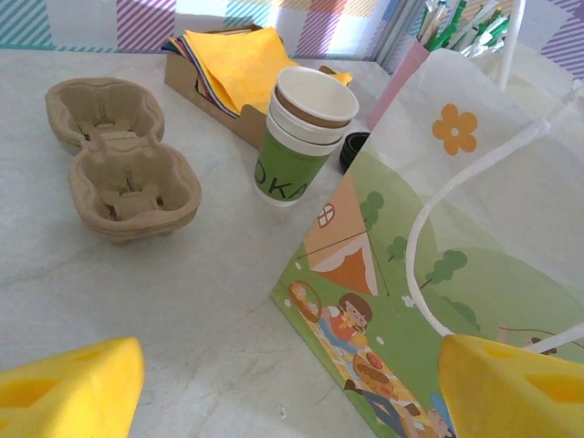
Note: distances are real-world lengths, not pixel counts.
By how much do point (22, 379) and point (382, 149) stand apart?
194 millimetres

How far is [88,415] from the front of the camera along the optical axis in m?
0.07

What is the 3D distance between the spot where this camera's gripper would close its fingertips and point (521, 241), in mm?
142

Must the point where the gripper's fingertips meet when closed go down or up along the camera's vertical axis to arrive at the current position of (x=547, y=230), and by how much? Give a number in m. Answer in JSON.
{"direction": "up", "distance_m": 0.031}

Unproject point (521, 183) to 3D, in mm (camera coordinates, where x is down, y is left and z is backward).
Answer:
(-16, -104, -157)

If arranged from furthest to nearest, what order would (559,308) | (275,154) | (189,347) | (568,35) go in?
1. (568,35)
2. (275,154)
3. (189,347)
4. (559,308)

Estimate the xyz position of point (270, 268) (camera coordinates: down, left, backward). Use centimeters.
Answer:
(5.1, 1.7, -38.0)

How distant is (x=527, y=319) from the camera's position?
0.609 ft

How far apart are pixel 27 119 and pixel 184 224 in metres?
0.24

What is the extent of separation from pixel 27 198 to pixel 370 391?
0.36m

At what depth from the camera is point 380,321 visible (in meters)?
0.26

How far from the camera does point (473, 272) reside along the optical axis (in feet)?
0.65

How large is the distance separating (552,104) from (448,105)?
0.13 meters

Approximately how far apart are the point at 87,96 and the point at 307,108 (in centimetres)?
24.8

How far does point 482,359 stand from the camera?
0.244 feet

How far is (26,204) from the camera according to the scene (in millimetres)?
334

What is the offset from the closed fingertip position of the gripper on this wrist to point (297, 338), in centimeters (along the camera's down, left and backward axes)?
(7.8, -1.0, -24.7)

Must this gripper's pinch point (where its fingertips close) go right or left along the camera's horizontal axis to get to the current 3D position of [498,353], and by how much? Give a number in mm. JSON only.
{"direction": "right", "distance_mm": 46}

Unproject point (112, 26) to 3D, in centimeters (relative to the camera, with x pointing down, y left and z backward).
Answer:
(-29.1, 26.1, -53.1)

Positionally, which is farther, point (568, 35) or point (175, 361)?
point (568, 35)

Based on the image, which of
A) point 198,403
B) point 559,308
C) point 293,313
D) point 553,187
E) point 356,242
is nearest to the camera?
point 553,187

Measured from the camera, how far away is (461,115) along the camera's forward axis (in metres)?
0.17

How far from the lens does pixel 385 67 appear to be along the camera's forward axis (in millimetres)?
891

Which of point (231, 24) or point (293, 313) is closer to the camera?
point (293, 313)

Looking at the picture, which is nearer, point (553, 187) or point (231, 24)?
point (553, 187)

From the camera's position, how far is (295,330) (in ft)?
1.13

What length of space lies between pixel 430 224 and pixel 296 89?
20.3 cm
